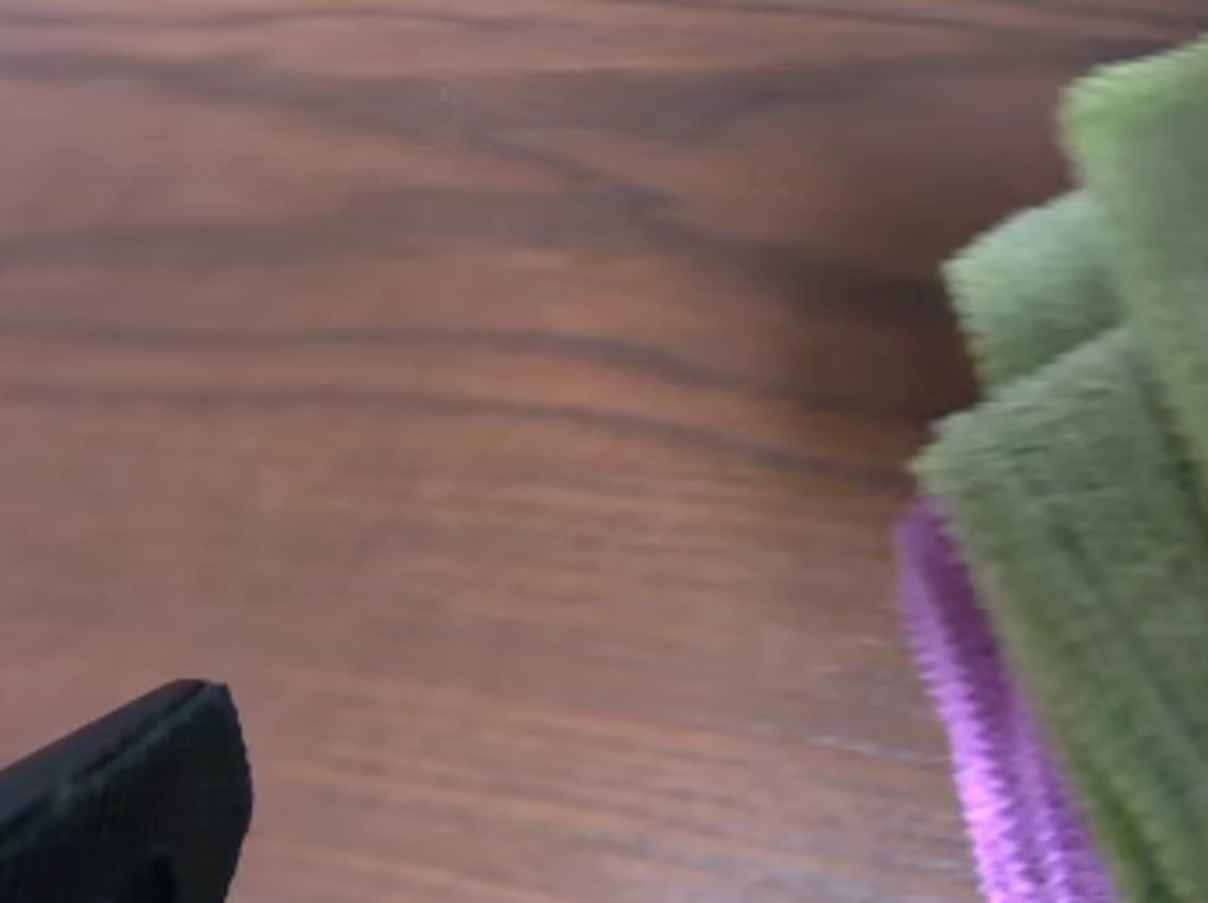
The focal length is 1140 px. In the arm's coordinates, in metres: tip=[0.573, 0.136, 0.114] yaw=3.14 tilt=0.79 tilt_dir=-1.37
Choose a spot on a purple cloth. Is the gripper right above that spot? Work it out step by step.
Purple cloth: at (1048, 887)
Going straight down, the gripper lands at: (879, 728)
Gap right in the picture ~ 0.026 m
Gap up in the picture ~ -0.020 m
Picture right, in the arm's axes = (cos(yaw), sin(yaw)) = (cos(3.14), sin(3.14)) = (-1.000, 0.002)
Picture up, in the arm's axes = (-sin(yaw), cos(yaw)) = (-0.002, -1.000)
Move = gap right * picture right + gap up * picture up = 0.026 * (-1.000, 0.002) + (-0.020) * (-0.002, -1.000) = (-0.026, 0.020) m
Target = tip + move = (0.573, 0.136) + (-0.026, 0.020) = (0.547, 0.156) m
Distance to move = sqrt((-0.026)**2 + 0.020**2) = 0.033 m
Lined up (within 0.02 m)? 0.033 >= 0.02, so no
